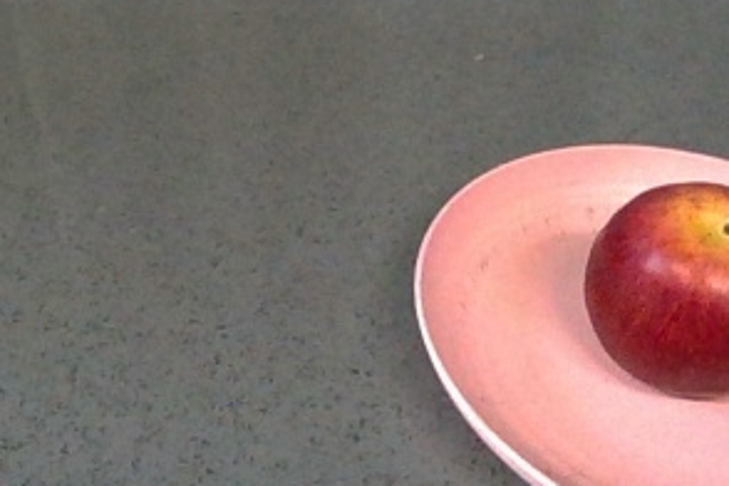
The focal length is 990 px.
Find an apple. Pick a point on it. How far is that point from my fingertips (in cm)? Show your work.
Where the fingertips would meet: pixel (357, 307), depth ≈ 10.2 cm
Apple: pixel (688, 264), depth ≈ 35.6 cm
Forward = object depth - fingertip depth = 35.6 - 10.2 = 25.4 cm
Right of the fingertips ≈ 14.2 cm
Down from the fingertips ≈ 3.8 cm
Distance = sqrt(forward^2 + right^2 + down^2) = sqrt(25.4^2 + 14.2^2 + 3.8^2) = 29.3 cm
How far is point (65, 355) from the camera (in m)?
0.411
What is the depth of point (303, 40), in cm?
64.5
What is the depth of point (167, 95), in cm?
58.8
